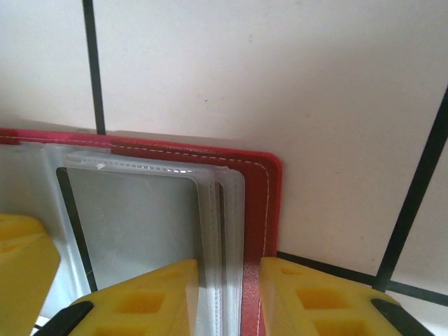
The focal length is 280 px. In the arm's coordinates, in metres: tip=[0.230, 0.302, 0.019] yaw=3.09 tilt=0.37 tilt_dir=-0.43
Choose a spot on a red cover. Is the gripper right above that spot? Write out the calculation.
Red cover: at (260, 168)
Going straight down, the gripper lands at: (231, 270)
Offset right in the picture ≈ 0.009 m
Offset up in the picture ≈ 0.037 m
Picture right, in the arm's axes = (cos(yaw), sin(yaw)) = (cos(3.09), sin(3.09)) = (-0.999, 0.052)
Picture up, in the arm's axes = (-sin(yaw), cos(yaw)) = (-0.052, -0.999)
Move = offset right * picture right + offset up * picture up = 0.009 * (-0.999, 0.052) + 0.037 * (-0.052, -0.999) = (-0.011, -0.036) m
Goal = tip + move = (0.230, 0.302) + (-0.011, -0.036) = (0.219, 0.266) m
Distance to move = sqrt((-0.011)^2 + (-0.036)^2) = 0.038 m
Lined up (within 0.02 m)? 0.038 >= 0.02, so no
